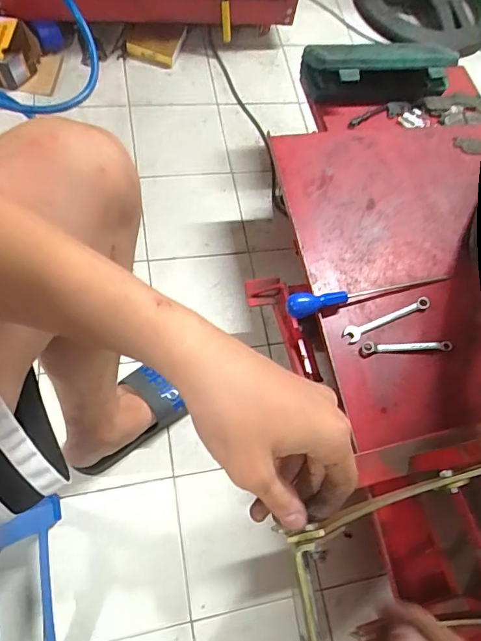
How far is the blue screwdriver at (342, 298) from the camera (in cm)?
65.5
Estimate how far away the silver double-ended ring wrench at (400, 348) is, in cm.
64.2
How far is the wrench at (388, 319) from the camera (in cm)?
65.8
